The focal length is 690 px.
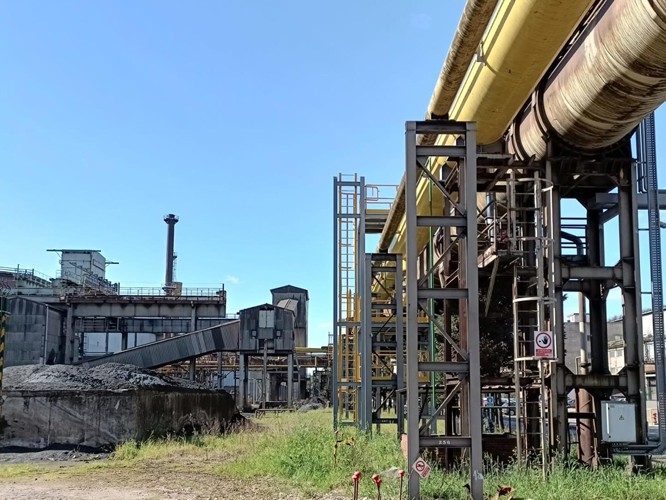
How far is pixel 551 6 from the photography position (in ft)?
26.7

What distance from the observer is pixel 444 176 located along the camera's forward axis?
1400 cm

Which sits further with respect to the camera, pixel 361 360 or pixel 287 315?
pixel 287 315

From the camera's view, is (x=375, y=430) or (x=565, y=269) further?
(x=375, y=430)

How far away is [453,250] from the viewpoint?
15326mm

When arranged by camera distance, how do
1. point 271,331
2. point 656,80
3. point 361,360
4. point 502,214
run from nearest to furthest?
point 656,80, point 502,214, point 361,360, point 271,331

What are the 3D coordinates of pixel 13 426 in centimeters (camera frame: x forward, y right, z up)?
(2073, -938, -520)

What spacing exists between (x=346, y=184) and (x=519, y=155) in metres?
9.55

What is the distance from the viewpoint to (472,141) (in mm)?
9957

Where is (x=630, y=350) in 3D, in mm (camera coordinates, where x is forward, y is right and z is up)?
(12036, 5241, -1767)

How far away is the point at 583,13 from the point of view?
27.0ft

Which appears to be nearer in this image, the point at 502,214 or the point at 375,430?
the point at 502,214

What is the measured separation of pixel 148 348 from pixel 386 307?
25869 mm

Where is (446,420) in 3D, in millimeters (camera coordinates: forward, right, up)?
(13483, 2223, -3328)

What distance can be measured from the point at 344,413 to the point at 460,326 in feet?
70.2

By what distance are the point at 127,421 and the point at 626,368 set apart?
15776 mm

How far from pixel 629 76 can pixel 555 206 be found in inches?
145

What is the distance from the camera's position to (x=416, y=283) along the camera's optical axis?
32.4 feet

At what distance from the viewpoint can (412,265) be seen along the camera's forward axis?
31.7 ft

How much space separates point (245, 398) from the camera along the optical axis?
4301 centimetres

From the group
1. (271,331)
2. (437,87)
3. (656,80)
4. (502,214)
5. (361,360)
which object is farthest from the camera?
(271,331)

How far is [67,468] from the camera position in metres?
17.1

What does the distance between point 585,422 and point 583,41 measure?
22.4 feet
